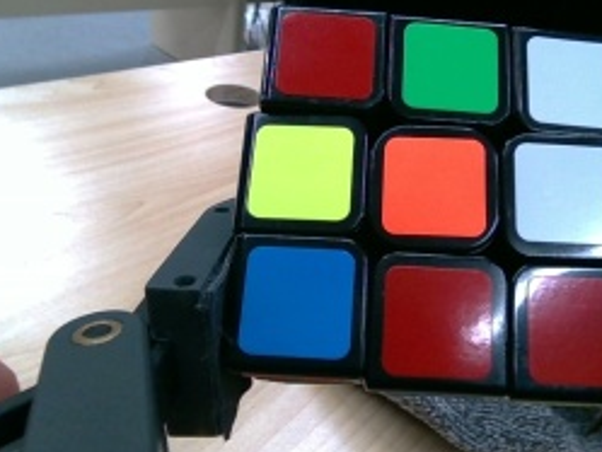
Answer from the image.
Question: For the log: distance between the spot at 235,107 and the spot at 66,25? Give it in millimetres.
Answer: Around 1917 millimetres, point to point.

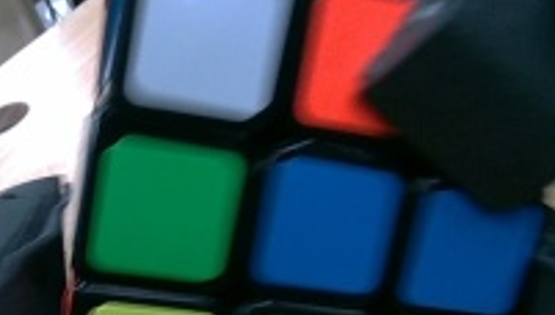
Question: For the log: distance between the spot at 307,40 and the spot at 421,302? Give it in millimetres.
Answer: Around 42 millimetres, point to point.

